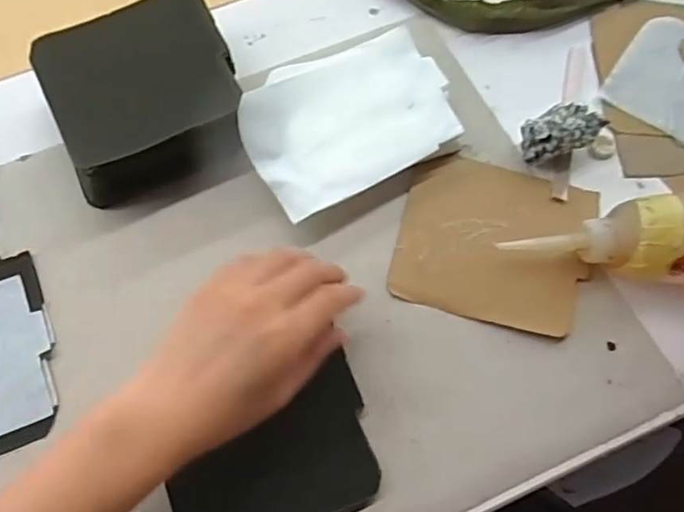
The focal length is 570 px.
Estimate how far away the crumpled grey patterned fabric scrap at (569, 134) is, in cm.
43.7
